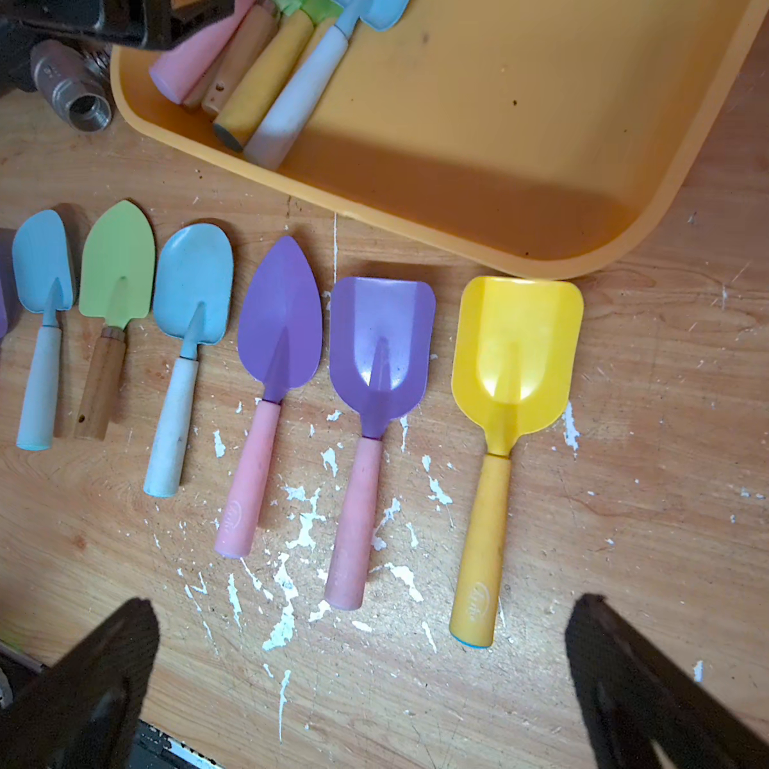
Suppose the pink handle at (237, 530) stays put and the yellow shovel at (519, 324) gets nudged toward it. Seen from the camera, does the yellow shovel at (519, 324) slide right or left?

Left

Splitting the image down the middle and listing items per half, on which half's list, left or right, does the light blue rounded shovel at (194, 260) appear?

Left

Asked which side of the yellow shovel at (519, 324) the pink handle is on, which answer would be a lie, left or right?

Right

As a shutter curtain closes across the frame starting from the left, which is hidden last, the light blue rounded shovel at (194, 260) or the purple shovel at (382, 311)?

The purple shovel

If the items were listed from top to bottom as they appear in the image, would the pink handle come after the purple shovel at (382, 311)?

Yes

